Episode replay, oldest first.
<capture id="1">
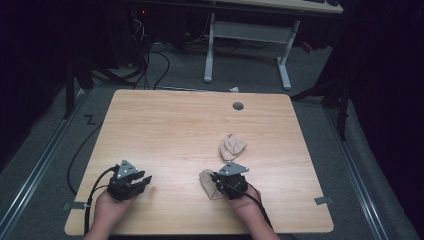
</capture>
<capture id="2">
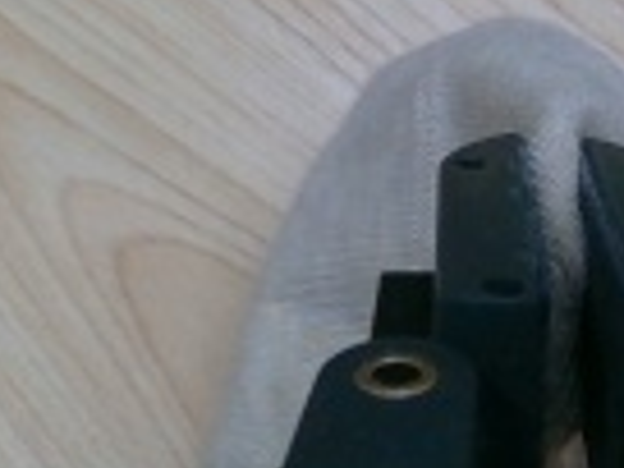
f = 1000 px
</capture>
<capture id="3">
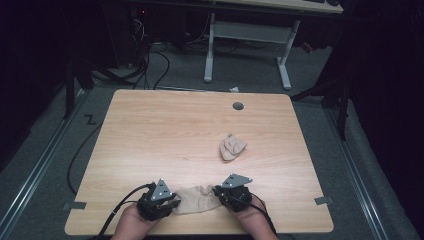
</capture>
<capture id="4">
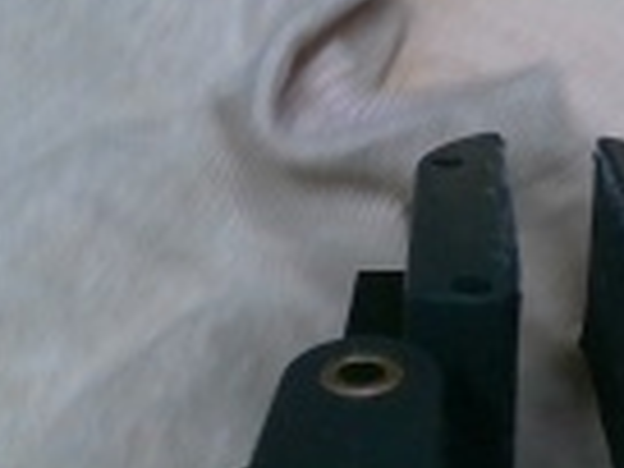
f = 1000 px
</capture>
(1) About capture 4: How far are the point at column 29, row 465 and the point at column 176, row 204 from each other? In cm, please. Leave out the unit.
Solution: 3.4
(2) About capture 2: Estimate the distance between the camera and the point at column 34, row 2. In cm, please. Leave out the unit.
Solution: 18.4
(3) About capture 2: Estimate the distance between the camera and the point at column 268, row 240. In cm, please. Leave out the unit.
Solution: 15.5
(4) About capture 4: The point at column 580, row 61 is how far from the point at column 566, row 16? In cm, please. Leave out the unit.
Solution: 0.8
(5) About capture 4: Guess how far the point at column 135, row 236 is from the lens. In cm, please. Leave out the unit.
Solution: 12.6
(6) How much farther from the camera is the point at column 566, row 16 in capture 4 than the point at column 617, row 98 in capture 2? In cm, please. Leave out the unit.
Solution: 2.0
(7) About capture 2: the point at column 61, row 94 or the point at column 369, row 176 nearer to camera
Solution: point at column 369, row 176
